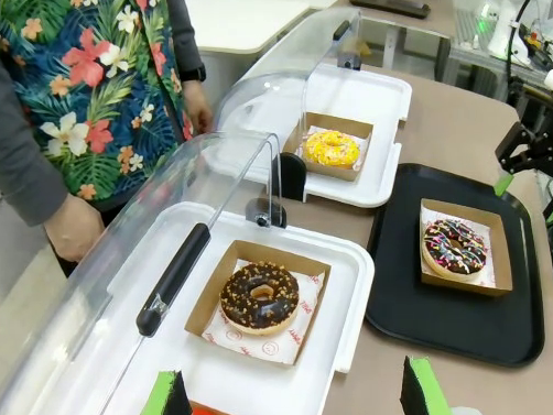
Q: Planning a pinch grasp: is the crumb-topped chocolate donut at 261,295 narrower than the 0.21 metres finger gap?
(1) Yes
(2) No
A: (1)
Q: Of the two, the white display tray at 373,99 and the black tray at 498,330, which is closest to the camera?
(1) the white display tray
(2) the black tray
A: (2)
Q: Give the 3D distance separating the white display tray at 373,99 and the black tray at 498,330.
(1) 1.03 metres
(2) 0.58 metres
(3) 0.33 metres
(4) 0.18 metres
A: (2)
